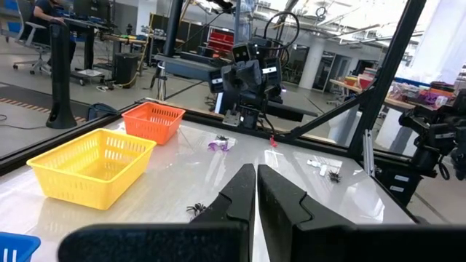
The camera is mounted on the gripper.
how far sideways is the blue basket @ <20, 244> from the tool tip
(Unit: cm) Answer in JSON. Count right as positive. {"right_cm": -19.0}
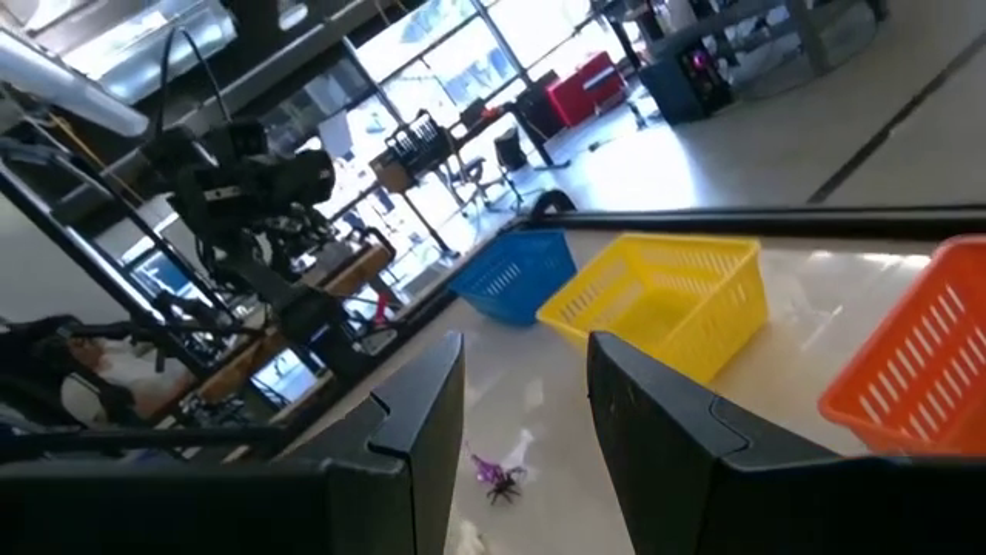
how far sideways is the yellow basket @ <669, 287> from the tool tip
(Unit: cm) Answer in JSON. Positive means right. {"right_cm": 14.0}
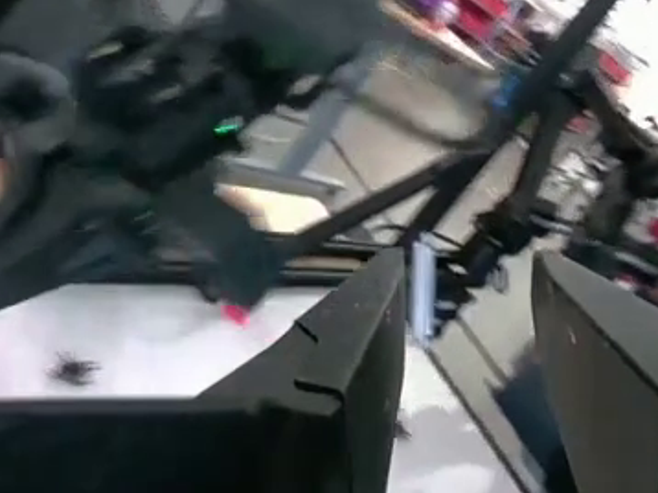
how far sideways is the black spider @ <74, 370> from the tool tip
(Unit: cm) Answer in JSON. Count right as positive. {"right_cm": -26.8}
